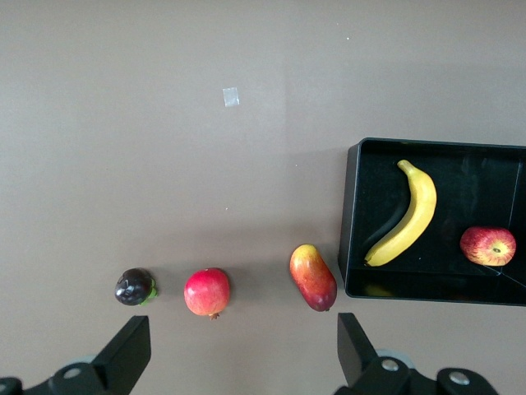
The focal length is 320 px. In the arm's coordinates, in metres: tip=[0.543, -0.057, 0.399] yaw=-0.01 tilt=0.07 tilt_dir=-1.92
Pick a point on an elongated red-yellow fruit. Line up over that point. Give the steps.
Elongated red-yellow fruit: pixel (313, 277)
Where the gripper would land: (265, 200)
Error right in the picture ≈ 0.079 m
Error up in the picture ≈ -0.123 m
Picture right, in the arm's axes = (cos(yaw), sin(yaw)) = (cos(-0.01), sin(-0.01)) = (1.000, -0.010)
Picture up, in the arm's axes = (-sin(yaw), cos(yaw)) = (0.010, 1.000)
Move = error right * picture right + error up * picture up = 0.079 * (1.000, -0.010) + (-0.123) * (0.010, 1.000) = (0.078, -0.124) m
Target = tip + move = (0.543, -0.057) + (0.078, -0.124) = (0.621, -0.181) m
Distance to move = sqrt(0.078^2 + (-0.124)^2) = 0.146 m
Lined up to begin with (within 0.02 m)? 0.146 >= 0.02, so no
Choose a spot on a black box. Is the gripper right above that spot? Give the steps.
Black box: pixel (351, 213)
Where the gripper would land: (265, 200)
Error right in the picture ≈ 0.132 m
Error up in the picture ≈ -0.010 m
Picture right, in the arm's axes = (cos(yaw), sin(yaw)) = (cos(-0.01), sin(-0.01)) = (1.000, -0.010)
Picture up, in the arm's axes = (-sin(yaw), cos(yaw)) = (0.010, 1.000)
Move = error right * picture right + error up * picture up = 0.132 * (1.000, -0.010) + (-0.010) * (0.010, 1.000) = (0.132, -0.011) m
Target = tip + move = (0.543, -0.057) + (0.132, -0.011) = (0.675, -0.068) m
Distance to move = sqrt(0.132^2 + (-0.011)^2) = 0.132 m
Lined up (within 0.02 m)? 0.132 >= 0.02, so no
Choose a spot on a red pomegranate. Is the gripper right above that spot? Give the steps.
Red pomegranate: pixel (207, 292)
Where the gripper would land: (265, 200)
Error right in the picture ≈ -0.097 m
Error up in the picture ≈ -0.140 m
Picture right, in the arm's axes = (cos(yaw), sin(yaw)) = (cos(-0.01), sin(-0.01)) = (1.000, -0.010)
Picture up, in the arm's axes = (-sin(yaw), cos(yaw)) = (0.010, 1.000)
Move = error right * picture right + error up * picture up = -0.097 * (1.000, -0.010) + (-0.140) * (0.010, 1.000) = (-0.098, -0.139) m
Target = tip + move = (0.543, -0.057) + (-0.098, -0.139) = (0.445, -0.196) m
Distance to move = sqrt((-0.098)^2 + (-0.139)^2) = 0.170 m
Lined up (within 0.02 m)? 0.170 >= 0.02, so no
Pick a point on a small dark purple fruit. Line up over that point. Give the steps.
Small dark purple fruit: pixel (135, 287)
Where the gripper would land: (265, 200)
Error right in the picture ≈ -0.223 m
Error up in the picture ≈ -0.136 m
Picture right, in the arm's axes = (cos(yaw), sin(yaw)) = (cos(-0.01), sin(-0.01)) = (1.000, -0.010)
Picture up, in the arm's axes = (-sin(yaw), cos(yaw)) = (0.010, 1.000)
Move = error right * picture right + error up * picture up = -0.223 * (1.000, -0.010) + (-0.136) * (0.010, 1.000) = (-0.224, -0.134) m
Target = tip + move = (0.543, -0.057) + (-0.224, -0.134) = (0.319, -0.191) m
Distance to move = sqrt((-0.224)^2 + (-0.134)^2) = 0.261 m
Lined up to begin with (within 0.02 m)? 0.261 >= 0.02, so no
